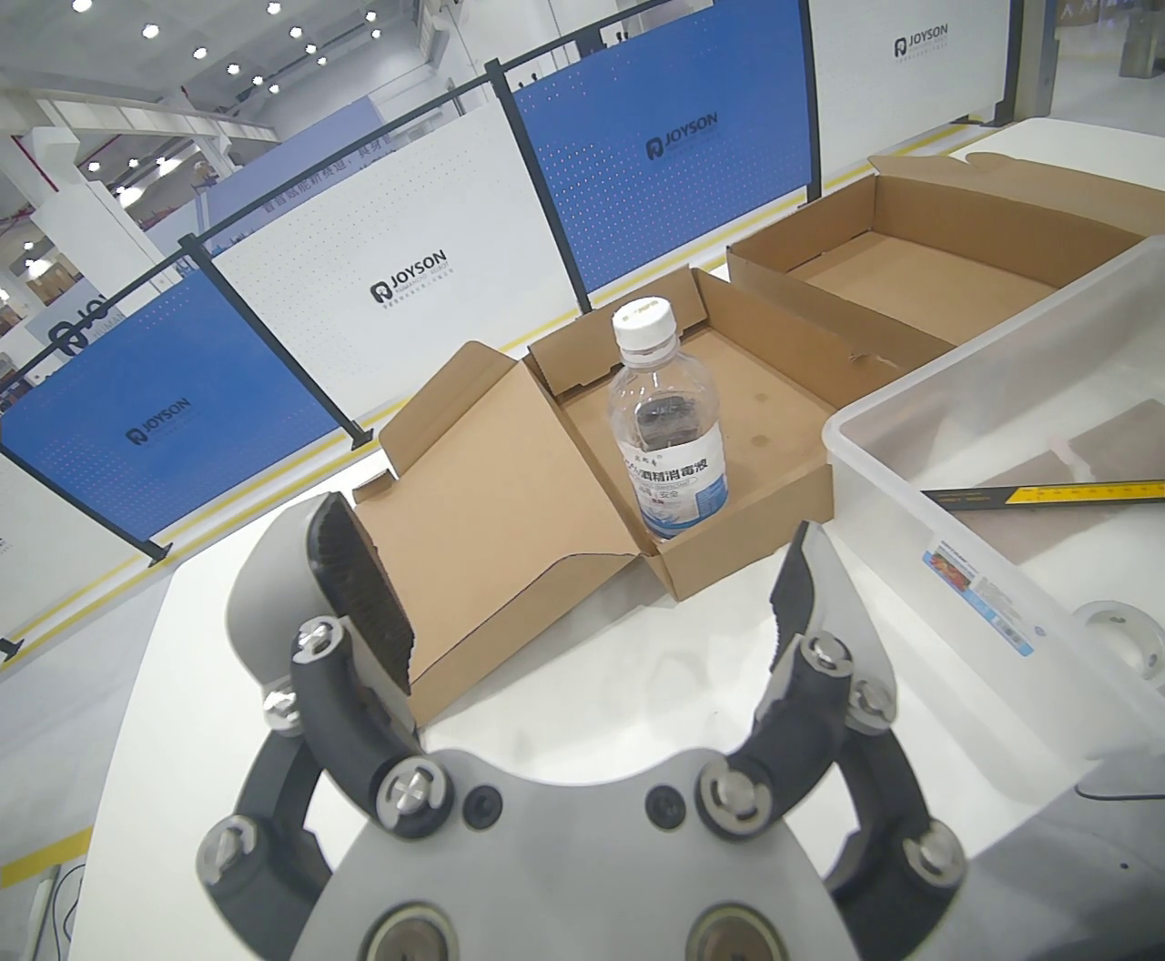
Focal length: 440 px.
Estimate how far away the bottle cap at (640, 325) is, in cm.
21.6
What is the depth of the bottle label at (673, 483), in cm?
27.3
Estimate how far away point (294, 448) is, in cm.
246.7
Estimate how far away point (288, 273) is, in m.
1.97
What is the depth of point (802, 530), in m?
0.12
